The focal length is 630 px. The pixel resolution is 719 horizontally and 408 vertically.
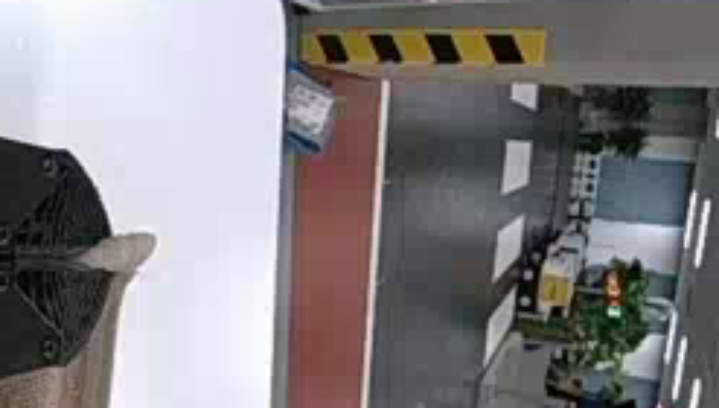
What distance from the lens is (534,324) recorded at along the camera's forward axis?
8.620 metres

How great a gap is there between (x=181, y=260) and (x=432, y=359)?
433.4cm

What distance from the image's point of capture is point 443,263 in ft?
15.135

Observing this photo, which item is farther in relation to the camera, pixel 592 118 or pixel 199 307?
pixel 592 118

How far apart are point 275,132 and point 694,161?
1371.4cm

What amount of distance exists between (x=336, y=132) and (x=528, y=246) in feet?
23.175

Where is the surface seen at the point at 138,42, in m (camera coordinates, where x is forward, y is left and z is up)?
(0.334, 0.117, 0.085)

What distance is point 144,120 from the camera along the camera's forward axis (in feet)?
1.120

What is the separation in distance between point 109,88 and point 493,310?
688.3 cm

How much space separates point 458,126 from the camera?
4.572 metres

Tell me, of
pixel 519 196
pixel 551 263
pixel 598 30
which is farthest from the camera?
pixel 551 263

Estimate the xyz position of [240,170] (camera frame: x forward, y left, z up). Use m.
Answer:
(0.430, 0.082, 0.022)

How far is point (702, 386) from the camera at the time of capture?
9.331 m

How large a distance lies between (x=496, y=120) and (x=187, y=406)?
5.690m

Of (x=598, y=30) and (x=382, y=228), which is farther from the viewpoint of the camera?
(x=382, y=228)

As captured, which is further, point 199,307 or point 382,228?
point 382,228

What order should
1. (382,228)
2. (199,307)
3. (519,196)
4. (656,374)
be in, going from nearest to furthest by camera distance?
(199,307) < (382,228) < (519,196) < (656,374)

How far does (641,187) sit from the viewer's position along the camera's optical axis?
12.785 m

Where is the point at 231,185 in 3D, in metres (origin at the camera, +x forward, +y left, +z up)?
(0.421, 0.086, 0.012)

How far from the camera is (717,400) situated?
8269mm

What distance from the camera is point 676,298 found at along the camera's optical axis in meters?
12.039

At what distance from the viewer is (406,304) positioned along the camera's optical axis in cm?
381.9

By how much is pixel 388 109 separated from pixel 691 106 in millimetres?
11280
